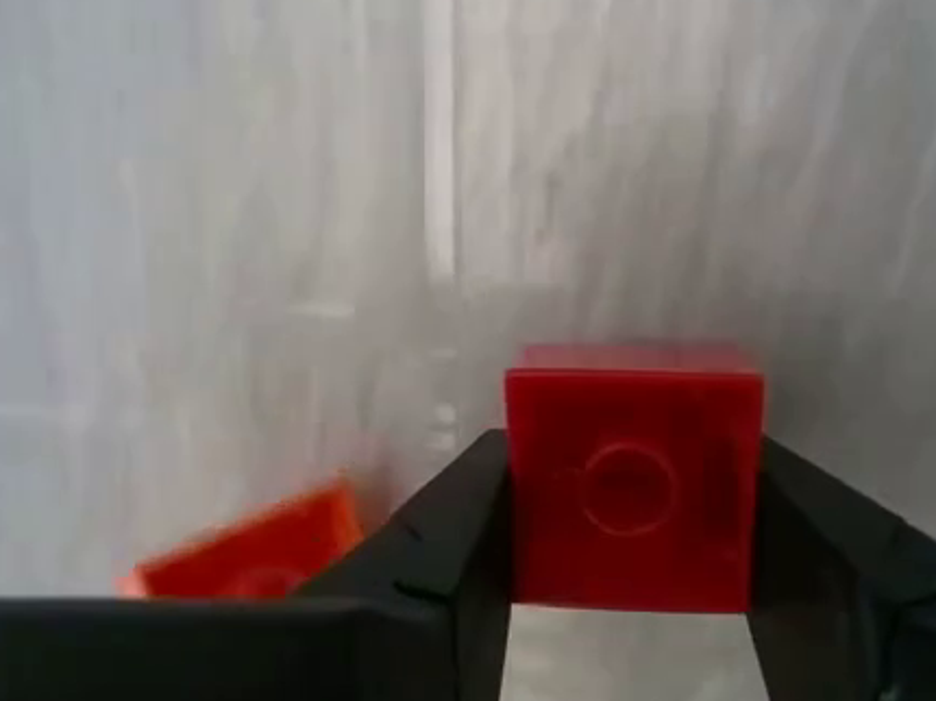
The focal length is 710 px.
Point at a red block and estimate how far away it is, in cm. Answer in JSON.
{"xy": [632, 473], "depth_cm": 8.6}
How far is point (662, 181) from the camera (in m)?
0.106
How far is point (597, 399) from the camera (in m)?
0.086
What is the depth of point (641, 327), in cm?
11.1
